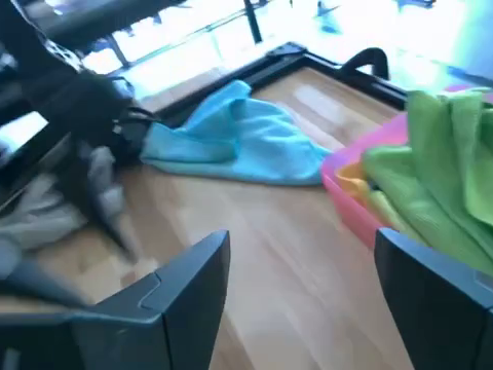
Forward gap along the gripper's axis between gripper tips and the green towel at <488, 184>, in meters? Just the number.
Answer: 0.138
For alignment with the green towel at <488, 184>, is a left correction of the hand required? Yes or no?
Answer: No.
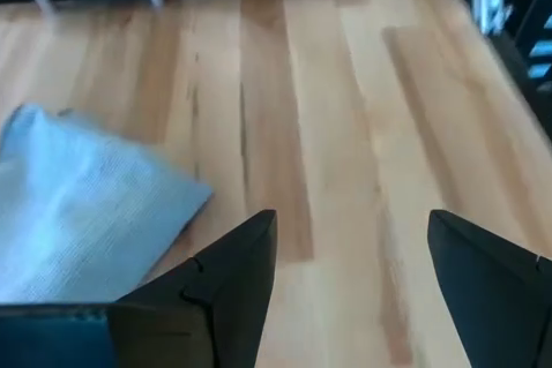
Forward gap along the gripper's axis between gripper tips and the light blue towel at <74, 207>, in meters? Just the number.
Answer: 0.103
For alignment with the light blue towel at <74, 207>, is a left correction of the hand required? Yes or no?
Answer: Yes.
